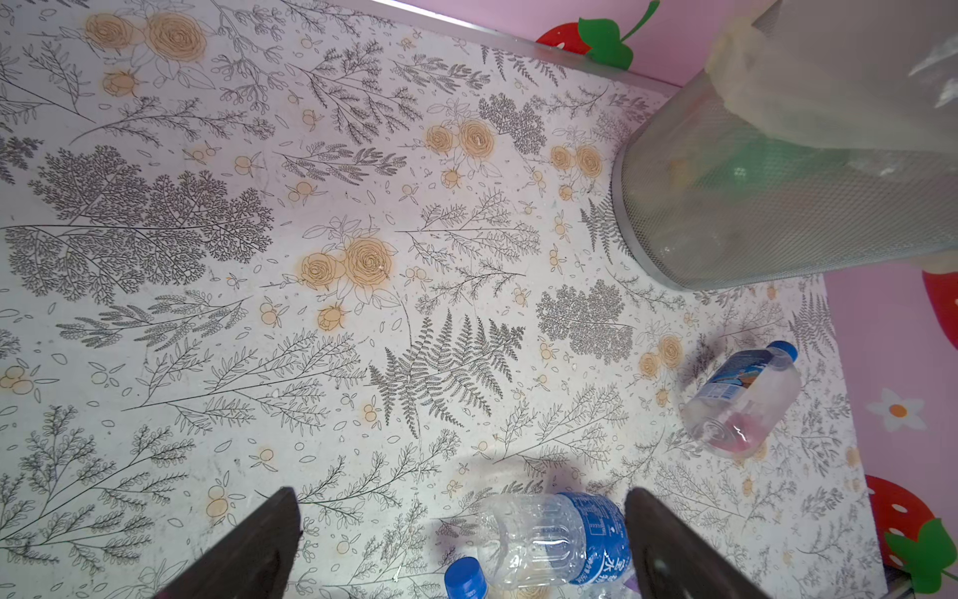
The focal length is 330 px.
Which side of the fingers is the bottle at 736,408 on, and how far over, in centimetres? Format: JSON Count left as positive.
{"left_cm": -28.8}
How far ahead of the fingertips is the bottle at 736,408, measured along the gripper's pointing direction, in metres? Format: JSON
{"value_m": 0.213}
